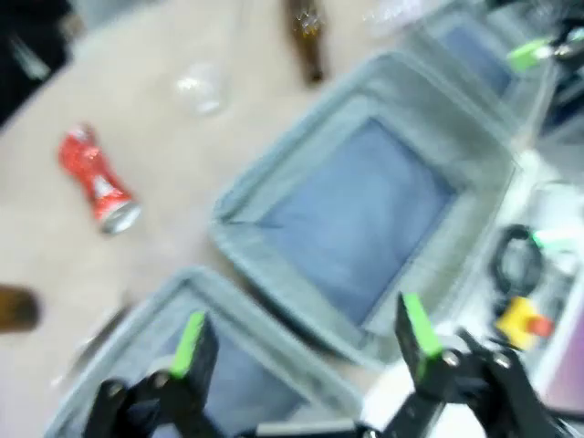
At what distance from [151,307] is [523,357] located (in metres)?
0.711

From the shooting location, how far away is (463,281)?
0.913 ft

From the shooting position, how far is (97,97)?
0.361 meters

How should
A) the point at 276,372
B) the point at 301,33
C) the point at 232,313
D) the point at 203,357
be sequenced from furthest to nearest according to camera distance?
the point at 301,33, the point at 276,372, the point at 232,313, the point at 203,357

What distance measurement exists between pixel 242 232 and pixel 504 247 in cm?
52.1

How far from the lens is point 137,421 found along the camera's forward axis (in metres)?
0.085

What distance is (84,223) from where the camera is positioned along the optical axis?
1.074 feet

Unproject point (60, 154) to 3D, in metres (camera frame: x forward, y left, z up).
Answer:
(0.300, 0.258, 0.077)

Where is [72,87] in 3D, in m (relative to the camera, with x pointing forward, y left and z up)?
(0.358, 0.303, 0.189)

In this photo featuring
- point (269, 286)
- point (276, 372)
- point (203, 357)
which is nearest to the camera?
point (203, 357)

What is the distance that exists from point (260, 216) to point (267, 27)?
286 mm

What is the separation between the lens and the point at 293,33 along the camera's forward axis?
0.419 m

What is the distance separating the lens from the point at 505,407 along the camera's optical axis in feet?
0.227

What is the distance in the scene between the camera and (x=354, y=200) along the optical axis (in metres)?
0.385

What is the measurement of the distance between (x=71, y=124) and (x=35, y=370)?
310mm

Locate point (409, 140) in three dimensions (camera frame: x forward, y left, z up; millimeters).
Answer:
(408, -154, 109)

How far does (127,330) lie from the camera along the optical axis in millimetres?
244

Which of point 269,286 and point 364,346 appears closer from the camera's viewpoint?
point 269,286

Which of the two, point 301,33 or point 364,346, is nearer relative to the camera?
point 364,346

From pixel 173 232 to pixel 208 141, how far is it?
11.3cm

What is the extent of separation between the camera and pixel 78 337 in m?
0.299

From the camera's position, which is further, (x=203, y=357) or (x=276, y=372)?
(x=276, y=372)

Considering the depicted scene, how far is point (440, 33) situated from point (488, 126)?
0.277 meters
